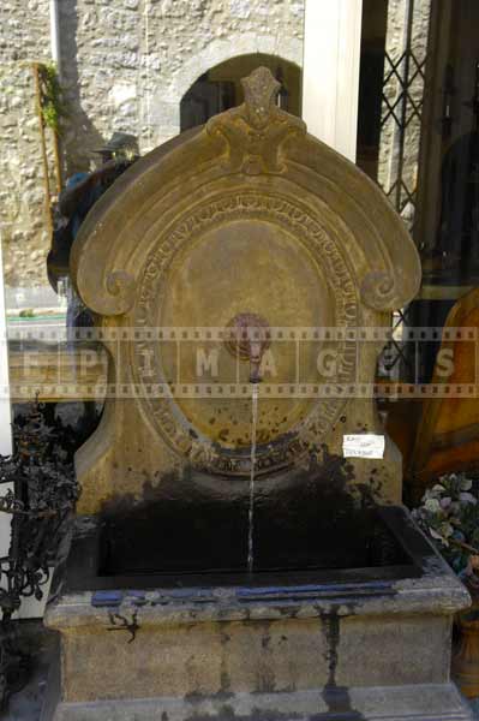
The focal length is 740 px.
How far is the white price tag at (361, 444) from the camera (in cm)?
228.8
